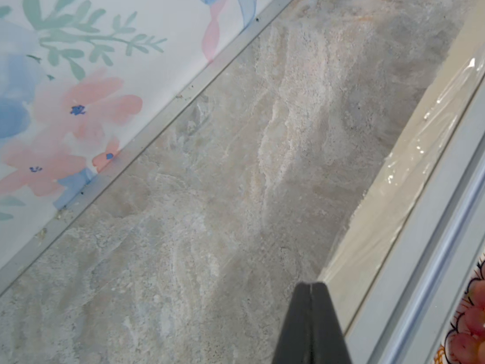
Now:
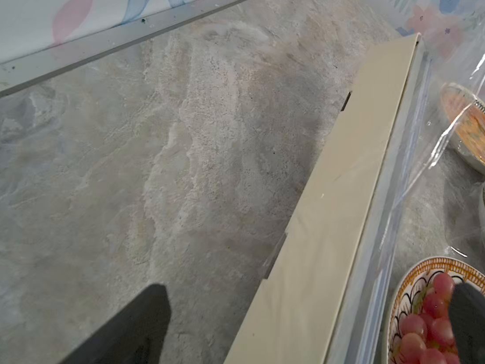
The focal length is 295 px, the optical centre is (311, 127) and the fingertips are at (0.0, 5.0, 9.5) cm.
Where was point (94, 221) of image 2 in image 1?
[232, 176]
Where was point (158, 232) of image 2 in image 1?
[267, 182]
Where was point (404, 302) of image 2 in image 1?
out of view
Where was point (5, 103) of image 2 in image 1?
[187, 112]
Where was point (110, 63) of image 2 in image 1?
[235, 67]
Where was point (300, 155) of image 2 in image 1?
[387, 104]
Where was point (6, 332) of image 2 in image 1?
[200, 235]
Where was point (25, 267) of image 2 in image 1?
[204, 203]
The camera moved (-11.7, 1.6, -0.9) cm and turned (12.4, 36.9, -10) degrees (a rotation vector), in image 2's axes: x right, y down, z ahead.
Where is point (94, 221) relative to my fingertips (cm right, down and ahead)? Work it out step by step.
Same point in image 1: (232, 176)
Lens distortion: small
With the camera's turn undone = (232, 176) rotated by (-12.4, -36.9, 10) degrees = (-113, 251)
Shift in x = -113 − 94 = -207 px
Pixels from centre = -113 − 311 = -424 px
Depth = (focal length × move right − pixels from centre × move ahead) / shift = (295 × (-11.7) − (-424) × (-0.9)) / (-207) = (-3451.5 − 381.6) / (-207) = -3833.1 / (-207) = 18.5 cm
Right of the camera ≈ -13.6 cm
Down from the camera ≈ 5.5 cm
Offset = (right, down, depth) − fingertips = (-13.6, 5.5, 18.5) − (0.0, 5.0, 9.5) = (-13.6, 0.5, 9.0) cm
Would closing now pinch that exact spot? no
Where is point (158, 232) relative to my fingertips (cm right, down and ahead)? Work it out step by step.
Same point in image 1: (267, 182)
Lens distortion: small
With the camera's turn undone = (267, 182) rotated by (-12.4, -36.9, 10) degrees = (-30, 260)
Shift in x = -30 − 158 = -188 px
Pixels from centre = -30 − 311 = -341 px
Depth = (focal length × move right − pixels from centre × move ahead) / shift = (295 × (-11.7) − (-341) × (-0.9)) / (-188) = (-3451.5 − 306.9) / (-188) = -3758.4 / (-188) = 20.0 cm
Right of the camera ≈ -10.4 cm
Down from the camera ≈ 6.6 cm
Offset = (right, down, depth) − fingertips = (-10.4, 6.6, 20.0) − (0.0, 5.0, 9.5) = (-10.4, 1.6, 10.5) cm
Would closing now pinch that exact spot? no
